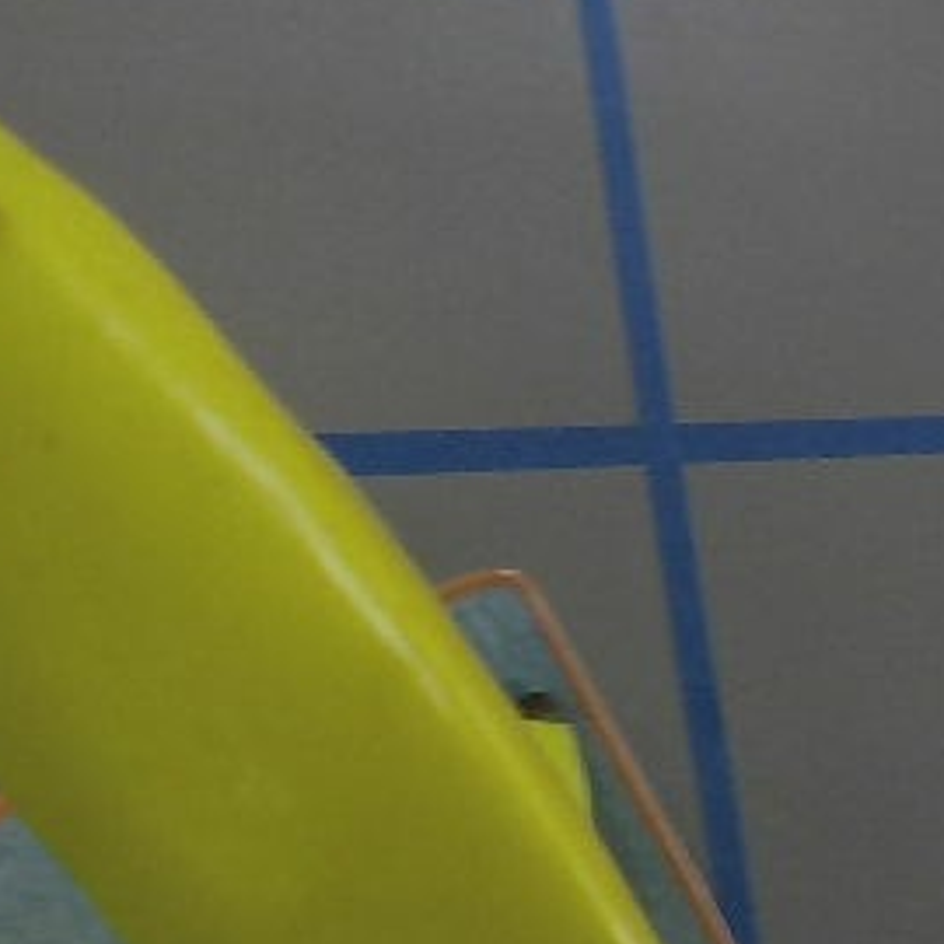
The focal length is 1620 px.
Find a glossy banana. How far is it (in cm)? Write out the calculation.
Location: (120, 575)
Opposite edges: (58, 854), (428, 590)
Apparent size = sqrt((428 - 58)^2 + (854 - 590)^2) = 455 px
True size: about 3.3 cm
Depth = focal length * true size / apparent size = 1620 * 3.3 / 455 = 11.7 cm
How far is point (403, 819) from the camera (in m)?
0.113
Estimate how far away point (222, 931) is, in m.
0.114
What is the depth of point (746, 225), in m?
0.444
